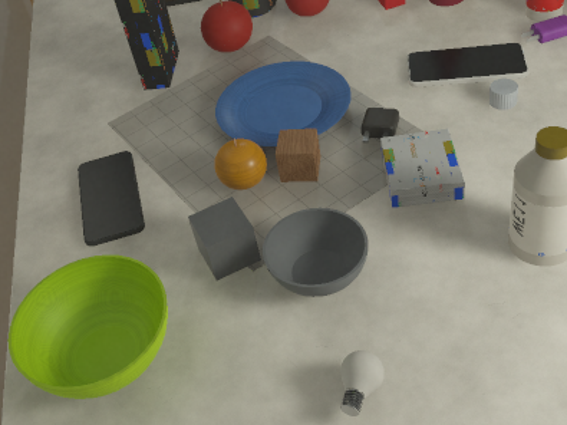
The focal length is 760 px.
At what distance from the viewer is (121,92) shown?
3.480ft

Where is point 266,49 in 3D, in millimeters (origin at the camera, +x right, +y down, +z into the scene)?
(-25, -234, 1080)

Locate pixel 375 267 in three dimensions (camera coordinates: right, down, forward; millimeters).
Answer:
(92, 56, 776)

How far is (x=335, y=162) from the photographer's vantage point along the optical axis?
0.892 m

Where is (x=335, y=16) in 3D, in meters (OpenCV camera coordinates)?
(0.076, -0.288, 1.114)

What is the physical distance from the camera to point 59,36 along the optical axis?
1200mm

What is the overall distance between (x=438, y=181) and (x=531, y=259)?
0.124 m

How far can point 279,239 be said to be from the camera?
30.83 inches

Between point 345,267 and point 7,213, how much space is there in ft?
2.237

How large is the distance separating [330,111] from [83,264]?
368 mm

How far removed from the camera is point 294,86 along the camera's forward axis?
3.281 feet

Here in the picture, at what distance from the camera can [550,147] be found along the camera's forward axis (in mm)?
665

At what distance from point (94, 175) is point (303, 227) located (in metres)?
0.296

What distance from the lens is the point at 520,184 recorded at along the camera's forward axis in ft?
2.287

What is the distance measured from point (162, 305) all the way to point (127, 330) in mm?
63

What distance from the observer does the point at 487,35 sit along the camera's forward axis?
3.361 ft

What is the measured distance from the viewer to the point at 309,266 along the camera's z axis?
783mm
